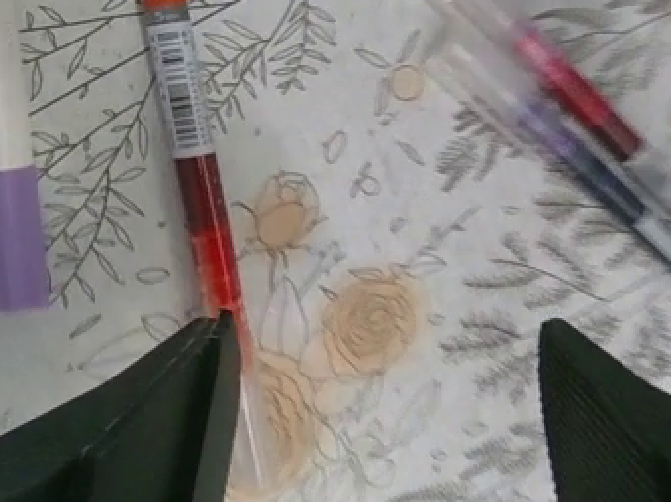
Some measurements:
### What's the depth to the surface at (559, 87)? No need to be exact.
Depth: 23 cm.

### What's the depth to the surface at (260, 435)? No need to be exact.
Depth: 22 cm.

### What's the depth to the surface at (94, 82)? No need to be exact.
Depth: 19 cm.

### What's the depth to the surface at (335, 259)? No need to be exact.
Depth: 22 cm.

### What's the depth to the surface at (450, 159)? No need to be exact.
Depth: 23 cm.

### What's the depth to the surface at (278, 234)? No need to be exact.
Depth: 21 cm.

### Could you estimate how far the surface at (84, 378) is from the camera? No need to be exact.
About 20 cm.

